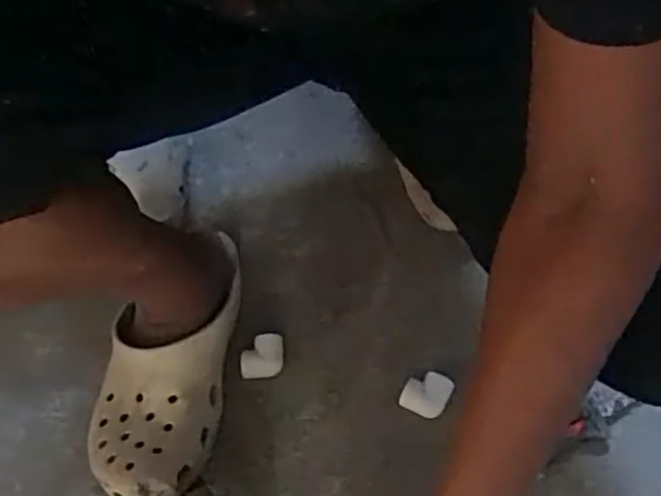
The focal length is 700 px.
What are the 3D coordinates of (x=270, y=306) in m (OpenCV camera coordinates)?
(-0.063, 0.061, 0.739)

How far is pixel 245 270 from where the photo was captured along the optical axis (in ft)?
2.470

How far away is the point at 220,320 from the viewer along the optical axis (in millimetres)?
703

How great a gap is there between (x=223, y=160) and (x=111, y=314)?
0.222 m

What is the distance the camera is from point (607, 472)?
0.638 m

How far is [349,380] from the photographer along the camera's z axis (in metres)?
0.708

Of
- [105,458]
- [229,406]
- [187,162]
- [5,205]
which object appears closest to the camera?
[5,205]

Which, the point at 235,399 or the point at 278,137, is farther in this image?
the point at 278,137

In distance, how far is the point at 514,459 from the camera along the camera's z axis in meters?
0.396

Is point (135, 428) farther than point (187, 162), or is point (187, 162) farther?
point (187, 162)

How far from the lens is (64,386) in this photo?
714 millimetres

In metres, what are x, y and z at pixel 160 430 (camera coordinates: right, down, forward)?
(-0.152, 0.163, 0.636)

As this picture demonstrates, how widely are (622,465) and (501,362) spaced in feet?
1.069

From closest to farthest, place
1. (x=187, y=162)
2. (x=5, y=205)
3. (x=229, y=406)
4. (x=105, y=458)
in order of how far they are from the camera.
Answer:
(x=5, y=205) < (x=105, y=458) < (x=229, y=406) < (x=187, y=162)

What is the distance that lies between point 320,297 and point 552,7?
0.479 m

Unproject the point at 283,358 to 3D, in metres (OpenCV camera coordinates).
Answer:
(-0.047, 0.111, 0.713)

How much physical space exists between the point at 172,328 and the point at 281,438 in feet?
0.489

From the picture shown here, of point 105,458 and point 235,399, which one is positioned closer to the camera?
point 105,458

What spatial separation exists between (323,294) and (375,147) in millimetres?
186

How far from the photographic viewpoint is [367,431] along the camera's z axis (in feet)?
2.242

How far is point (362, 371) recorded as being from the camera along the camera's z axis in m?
0.712

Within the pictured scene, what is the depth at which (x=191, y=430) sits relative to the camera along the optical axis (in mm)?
642

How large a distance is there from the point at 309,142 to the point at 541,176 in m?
0.483
